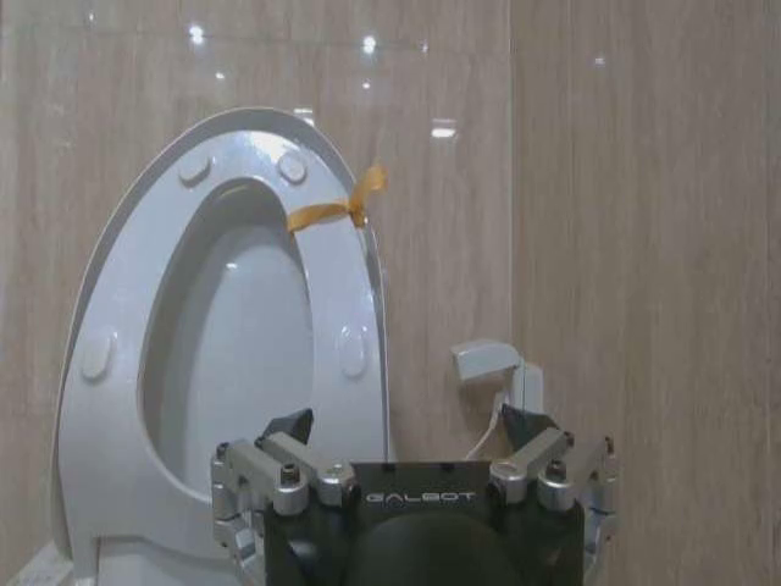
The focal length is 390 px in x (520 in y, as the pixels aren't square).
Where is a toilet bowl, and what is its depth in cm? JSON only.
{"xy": [221, 322], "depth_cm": 54.0}
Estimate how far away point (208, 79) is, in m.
0.822
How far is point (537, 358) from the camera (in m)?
0.772
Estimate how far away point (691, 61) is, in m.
0.408
